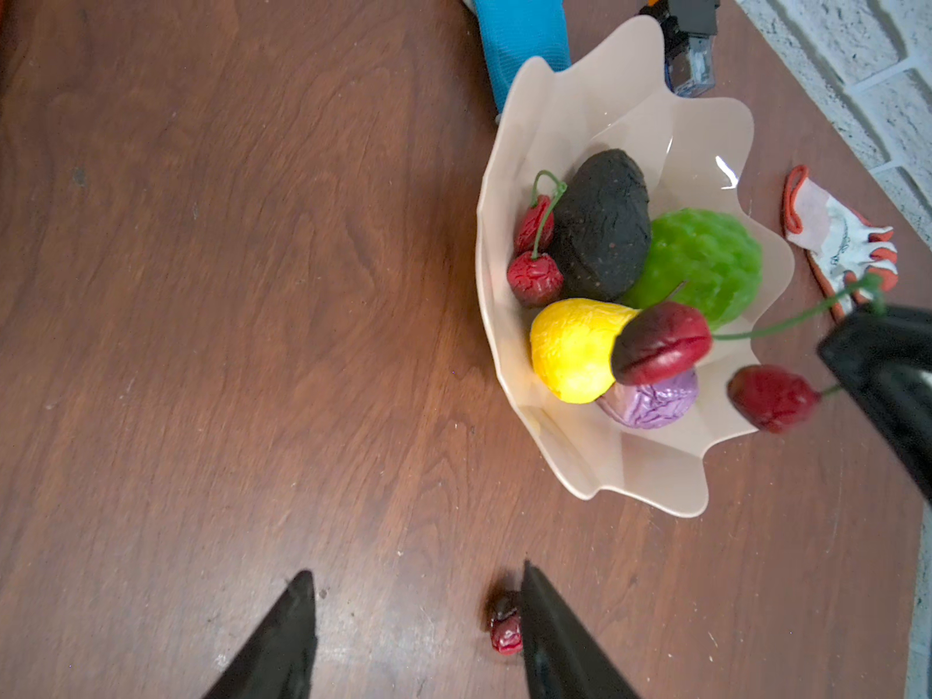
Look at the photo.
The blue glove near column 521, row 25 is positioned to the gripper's right.
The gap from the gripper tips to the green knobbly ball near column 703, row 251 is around two hundred thirty-four millimetres.
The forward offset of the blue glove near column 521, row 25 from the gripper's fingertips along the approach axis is two hundred forty-one millimetres.
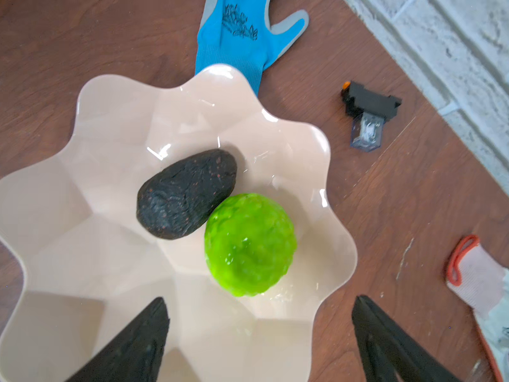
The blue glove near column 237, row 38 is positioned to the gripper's left.
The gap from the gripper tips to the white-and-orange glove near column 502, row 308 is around three hundred forty-nine millimetres.
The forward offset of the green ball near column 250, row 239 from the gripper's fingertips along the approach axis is fifty-five millimetres.
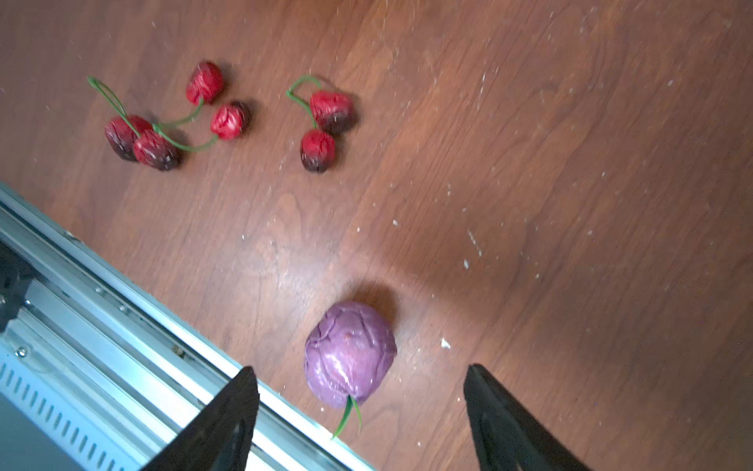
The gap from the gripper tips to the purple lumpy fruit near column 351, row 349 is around sixty millimetres.
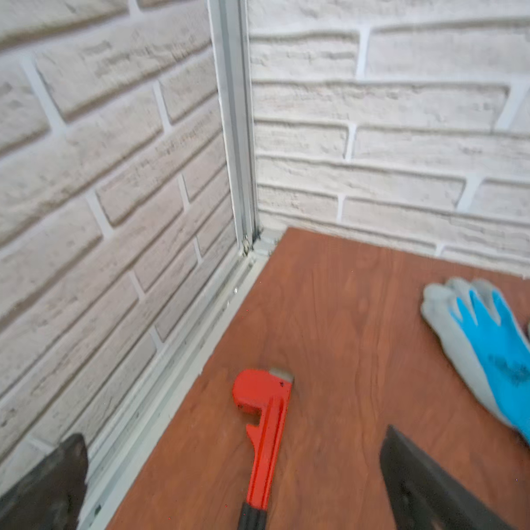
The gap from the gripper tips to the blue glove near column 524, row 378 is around three hundred forty-five millimetres.
